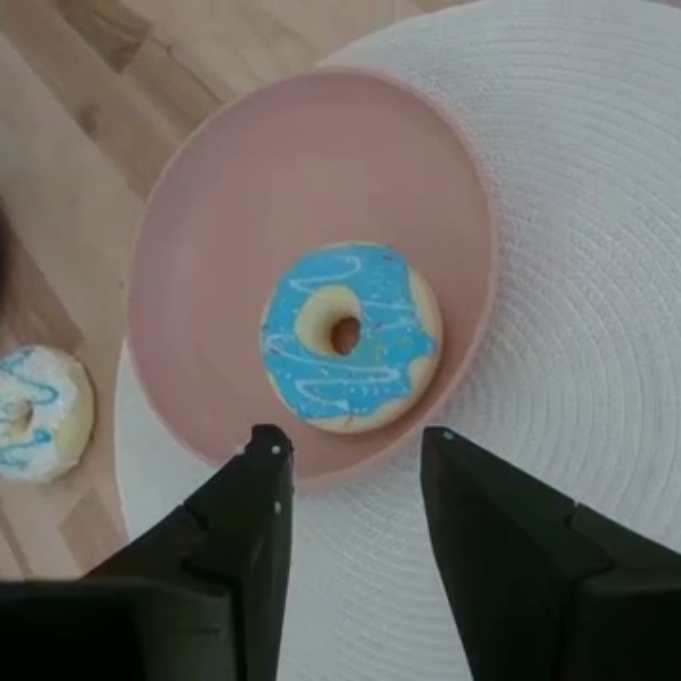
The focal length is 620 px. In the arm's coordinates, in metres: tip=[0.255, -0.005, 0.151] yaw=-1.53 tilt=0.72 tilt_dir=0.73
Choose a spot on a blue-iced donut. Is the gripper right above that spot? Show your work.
Blue-iced donut: pixel (349, 390)
Spot straight below the gripper: (521, 453)
Gap right in the image ≈ -0.061 m
Gap up in the image ≈ 0.026 m
Image right, in the arm's axes = (cos(yaw), sin(yaw)) = (cos(-1.53), sin(-1.53)) = (0.041, -0.999)
Image up, in the arm's axes = (-sin(yaw), cos(yaw)) = (0.999, 0.041)
Move = gap right × image right + gap up × image up = -0.061 × (0.041, -0.999) + 0.026 × (0.999, 0.041) = (0.023, 0.062) m
Target = tip + move = (0.255, -0.005) + (0.023, 0.062) = (0.278, 0.057) m
Length of the move = √(0.023² + 0.062²) = 0.066 m
Lined up (within 0.02 m)? 0.066 ≥ 0.02, so no
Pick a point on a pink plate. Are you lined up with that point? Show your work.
Pink plate: pixel (324, 163)
Spot straight below the gripper: (521, 453)
Gap right in the image ≈ -0.085 m
Gap up in the image ≈ 0.143 m
Image right, in the arm's axes = (cos(yaw), sin(yaw)) = (cos(-1.53), sin(-1.53)) = (0.041, -0.999)
Image up, in the arm's axes = (-sin(yaw), cos(yaw)) = (0.999, 0.041)
Move = gap right × image right + gap up × image up = -0.085 × (0.041, -0.999) + 0.143 × (0.999, 0.041) = (0.139, 0.091) m
Target = tip + move = (0.255, -0.005) + (0.139, 0.091) = (0.394, 0.086) m
Length of the move = √(0.139² + 0.091²) = 0.166 m
Lined up (within 0.02 m)? 0.166 ≥ 0.02, so no
